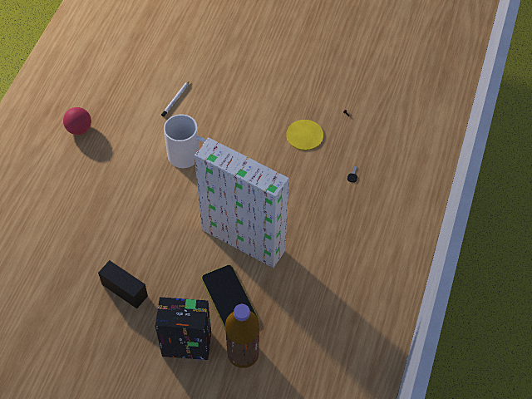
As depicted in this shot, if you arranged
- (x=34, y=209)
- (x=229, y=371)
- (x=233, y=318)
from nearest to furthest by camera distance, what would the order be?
(x=233, y=318) → (x=229, y=371) → (x=34, y=209)

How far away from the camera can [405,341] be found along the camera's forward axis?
190.6cm

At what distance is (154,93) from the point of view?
225.7 cm

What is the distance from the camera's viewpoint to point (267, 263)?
1992mm

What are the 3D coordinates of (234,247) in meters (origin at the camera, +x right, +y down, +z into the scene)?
(-0.070, 0.107, 2.021)

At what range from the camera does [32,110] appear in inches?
87.57

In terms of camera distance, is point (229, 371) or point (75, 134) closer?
point (229, 371)

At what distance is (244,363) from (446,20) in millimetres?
1110

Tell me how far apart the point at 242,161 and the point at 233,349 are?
37.5 cm

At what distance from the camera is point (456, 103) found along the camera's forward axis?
224.8 centimetres

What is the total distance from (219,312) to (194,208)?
27.5cm

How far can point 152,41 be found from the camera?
2.350m

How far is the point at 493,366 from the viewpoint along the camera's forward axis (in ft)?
9.027

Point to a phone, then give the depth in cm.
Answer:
(225, 291), 195.5 cm

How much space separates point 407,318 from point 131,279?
1.950 feet

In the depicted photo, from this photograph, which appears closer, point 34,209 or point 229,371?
point 229,371

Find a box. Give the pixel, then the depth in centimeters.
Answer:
[184,327], 175.1 centimeters

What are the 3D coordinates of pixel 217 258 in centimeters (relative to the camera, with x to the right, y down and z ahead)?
(-10.8, 13.0, 200.8)

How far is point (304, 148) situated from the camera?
2.166 m
